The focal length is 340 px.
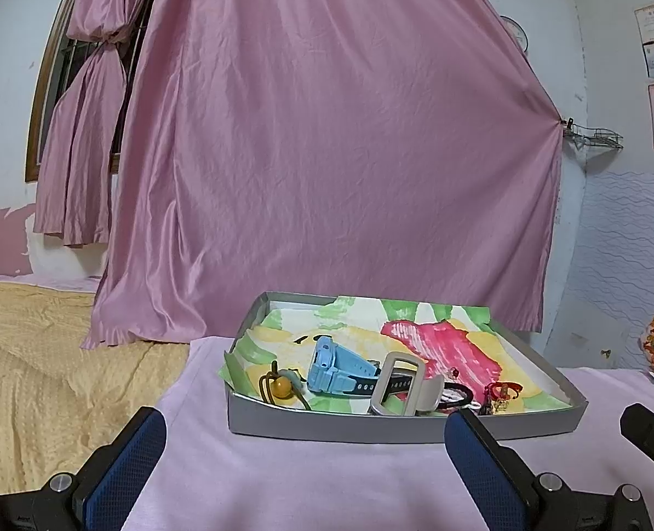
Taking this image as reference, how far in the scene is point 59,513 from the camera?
40 mm

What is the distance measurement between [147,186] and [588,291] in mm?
1730

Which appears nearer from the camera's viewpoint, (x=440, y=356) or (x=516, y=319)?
(x=440, y=356)

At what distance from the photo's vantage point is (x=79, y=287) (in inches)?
47.90

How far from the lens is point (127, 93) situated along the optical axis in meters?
1.104

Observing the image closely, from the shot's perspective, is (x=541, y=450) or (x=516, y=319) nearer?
(x=541, y=450)

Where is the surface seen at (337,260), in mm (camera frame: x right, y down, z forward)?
(32, -15, 1077)

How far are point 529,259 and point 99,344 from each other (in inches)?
58.88

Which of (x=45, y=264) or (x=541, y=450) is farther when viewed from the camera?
(x=45, y=264)

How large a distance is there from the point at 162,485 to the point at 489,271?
1.179m

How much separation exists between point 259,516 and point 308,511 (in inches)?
1.17

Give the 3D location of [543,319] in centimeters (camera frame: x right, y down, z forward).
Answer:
(101.1, 21.1, 132.3)

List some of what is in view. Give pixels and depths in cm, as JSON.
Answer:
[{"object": "pink tablecloth", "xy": [311, 508], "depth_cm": 16.4}]

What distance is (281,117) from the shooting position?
1.002m

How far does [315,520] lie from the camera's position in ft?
0.510

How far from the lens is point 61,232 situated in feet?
3.670

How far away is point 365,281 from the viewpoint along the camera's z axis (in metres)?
1.098

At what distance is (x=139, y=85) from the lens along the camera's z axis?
33.38 inches
